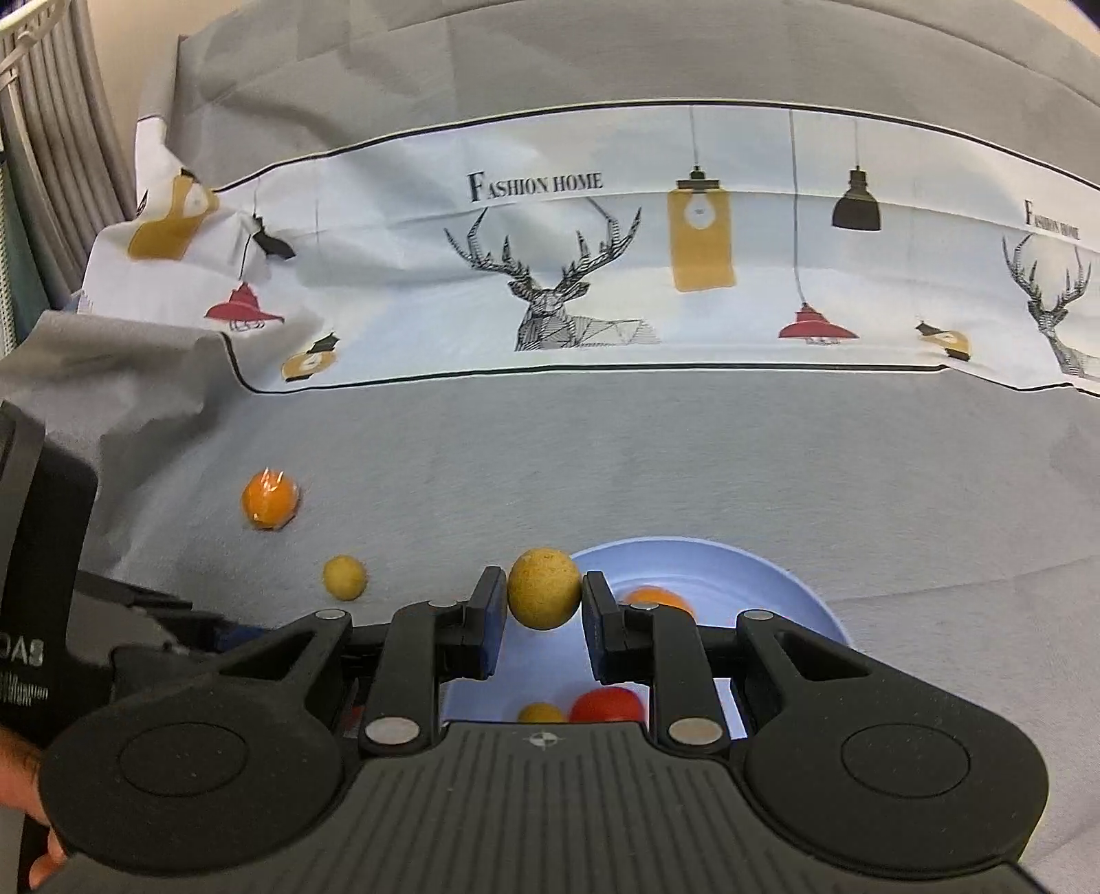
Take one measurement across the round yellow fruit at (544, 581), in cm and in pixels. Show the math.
Actual size ≈ 2.4 cm
Edges: (544, 547), (544, 630)
Size in the image = 630 − 547 = 83 px
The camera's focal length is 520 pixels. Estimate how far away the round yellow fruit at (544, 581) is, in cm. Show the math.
Distance from the camera = focal length × actual size / size in the image = 520 × 2.4 / 83 = 15.0 cm
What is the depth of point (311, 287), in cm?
50.3
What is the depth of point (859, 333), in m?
0.41
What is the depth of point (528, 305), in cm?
49.5
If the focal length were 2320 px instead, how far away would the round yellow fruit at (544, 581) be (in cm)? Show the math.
Distance from the camera = focal length × actual size / size in the image = 2320 × 2.4 / 83 = 67.1 cm
